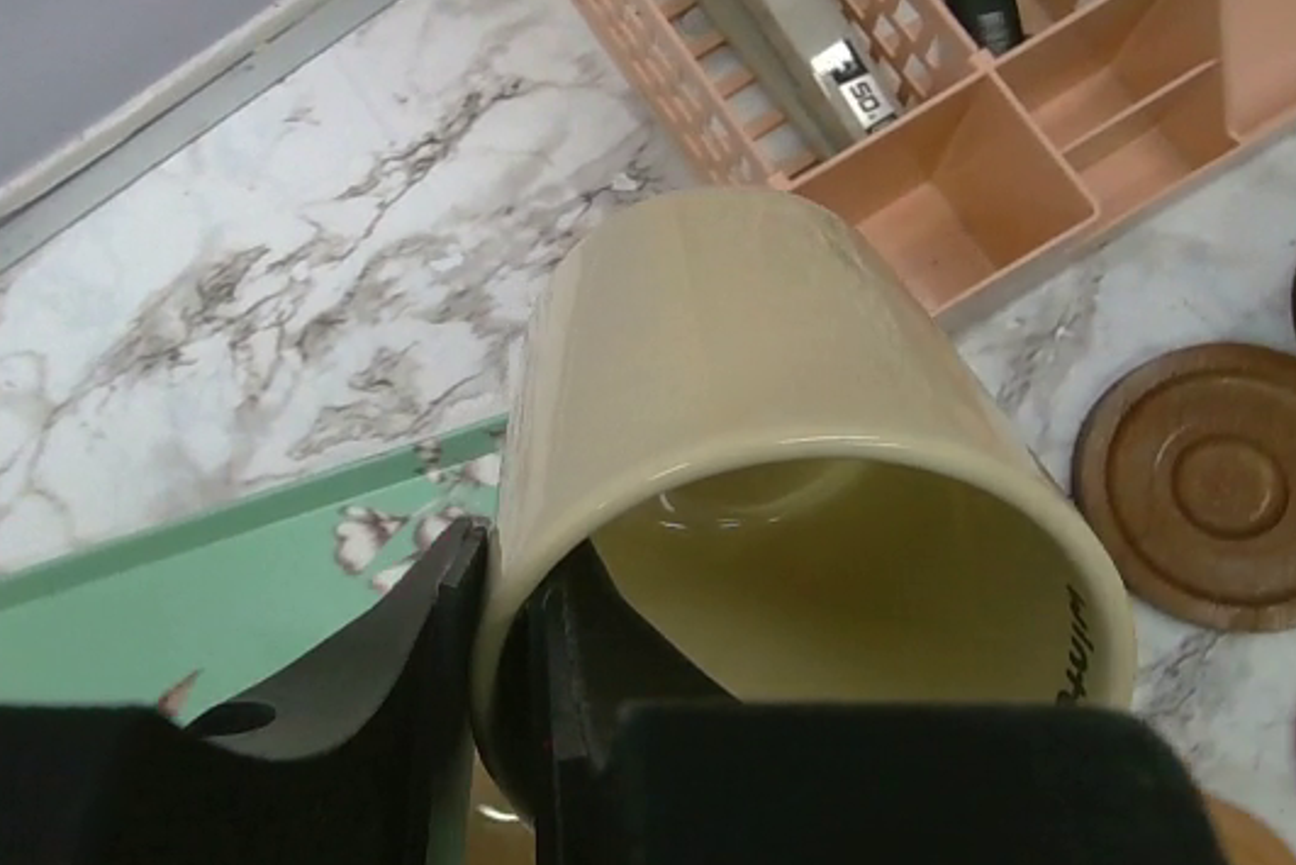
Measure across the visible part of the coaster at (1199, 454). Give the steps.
Actual size: about 10.4 cm
Edge pixels: (1199, 347), (1199, 622)
Size in the image = 622 - 347 = 275 px
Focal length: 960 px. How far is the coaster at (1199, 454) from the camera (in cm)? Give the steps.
Distance = focal length * actual size / size in the image = 960 * 10.4 / 275 = 36.3 cm
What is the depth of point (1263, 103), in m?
0.360
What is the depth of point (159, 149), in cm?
47.5
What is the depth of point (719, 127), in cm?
35.2
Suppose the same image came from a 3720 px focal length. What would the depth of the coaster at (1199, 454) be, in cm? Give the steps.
Distance = focal length * actual size / size in the image = 3720 * 10.4 / 275 = 140.7 cm
